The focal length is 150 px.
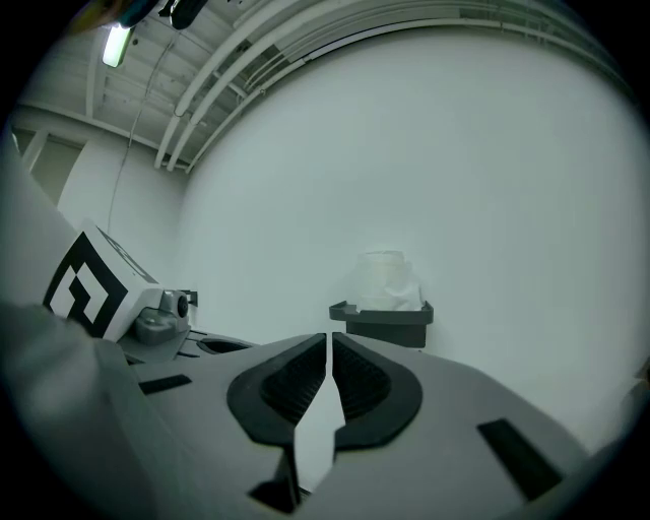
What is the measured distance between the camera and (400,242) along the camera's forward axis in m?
0.304

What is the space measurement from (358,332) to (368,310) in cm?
12.1

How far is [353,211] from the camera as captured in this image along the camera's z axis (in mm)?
364

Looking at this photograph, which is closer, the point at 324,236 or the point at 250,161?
the point at 324,236

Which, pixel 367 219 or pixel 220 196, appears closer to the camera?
pixel 367 219

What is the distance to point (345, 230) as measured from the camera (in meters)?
0.368

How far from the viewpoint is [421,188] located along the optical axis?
292 mm

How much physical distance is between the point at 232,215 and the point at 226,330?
531 mm

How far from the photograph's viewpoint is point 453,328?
0.761ft

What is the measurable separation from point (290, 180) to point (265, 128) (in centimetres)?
52.9

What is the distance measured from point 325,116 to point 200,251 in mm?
1011

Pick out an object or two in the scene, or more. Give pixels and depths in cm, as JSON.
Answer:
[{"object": "roll", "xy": [386, 279], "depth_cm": 22.4}, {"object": "holder", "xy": [385, 320], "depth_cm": 21.2}]

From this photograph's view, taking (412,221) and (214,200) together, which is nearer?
(412,221)

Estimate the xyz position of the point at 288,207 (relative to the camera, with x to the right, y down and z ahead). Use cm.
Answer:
(-12.0, -16.1, 46.9)

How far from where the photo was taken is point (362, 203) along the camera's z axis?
1.167 ft

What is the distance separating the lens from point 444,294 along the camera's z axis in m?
0.251

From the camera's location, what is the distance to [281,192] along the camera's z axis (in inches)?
19.59

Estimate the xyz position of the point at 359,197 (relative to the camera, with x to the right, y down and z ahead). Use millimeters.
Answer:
(81, -151, 361)
